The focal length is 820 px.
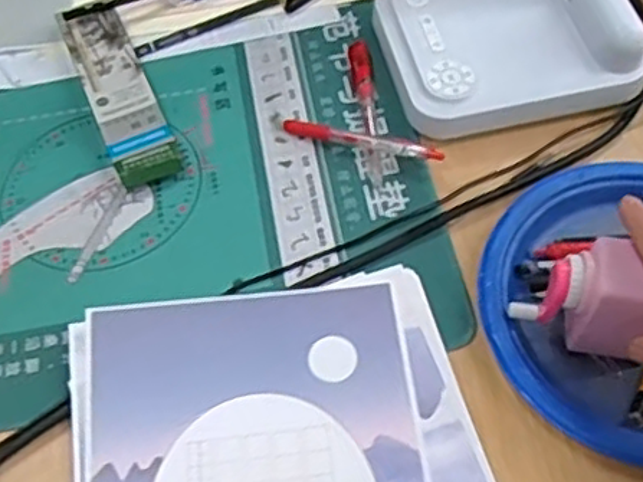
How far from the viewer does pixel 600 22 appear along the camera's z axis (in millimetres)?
607

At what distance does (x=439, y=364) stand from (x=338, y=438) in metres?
0.080

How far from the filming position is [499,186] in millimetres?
598

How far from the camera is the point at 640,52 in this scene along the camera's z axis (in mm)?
596

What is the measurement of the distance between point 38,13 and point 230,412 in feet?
1.357

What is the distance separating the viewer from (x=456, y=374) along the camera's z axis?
515mm

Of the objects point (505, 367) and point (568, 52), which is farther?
point (568, 52)

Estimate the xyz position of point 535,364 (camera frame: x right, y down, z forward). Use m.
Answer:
(0.134, 0.077, 0.508)

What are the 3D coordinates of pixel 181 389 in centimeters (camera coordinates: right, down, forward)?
(-8.8, 9.3, 51.3)

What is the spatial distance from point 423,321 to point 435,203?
0.307ft

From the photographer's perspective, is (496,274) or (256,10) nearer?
(496,274)

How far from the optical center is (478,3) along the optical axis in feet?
2.107

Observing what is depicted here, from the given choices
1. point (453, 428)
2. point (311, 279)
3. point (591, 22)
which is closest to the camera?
point (453, 428)

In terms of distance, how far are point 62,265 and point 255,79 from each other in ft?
0.701

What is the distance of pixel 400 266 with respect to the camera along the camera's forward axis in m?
0.551

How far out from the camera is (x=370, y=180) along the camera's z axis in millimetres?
599

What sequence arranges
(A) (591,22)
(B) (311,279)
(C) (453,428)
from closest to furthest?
(C) (453,428) < (B) (311,279) < (A) (591,22)

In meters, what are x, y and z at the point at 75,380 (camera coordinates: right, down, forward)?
(-0.155, 0.088, 0.515)

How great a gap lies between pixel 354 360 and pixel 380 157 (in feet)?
0.542

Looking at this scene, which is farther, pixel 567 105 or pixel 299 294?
pixel 567 105

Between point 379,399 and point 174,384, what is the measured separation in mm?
129

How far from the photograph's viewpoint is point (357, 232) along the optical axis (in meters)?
0.577

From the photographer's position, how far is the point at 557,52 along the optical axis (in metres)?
0.618
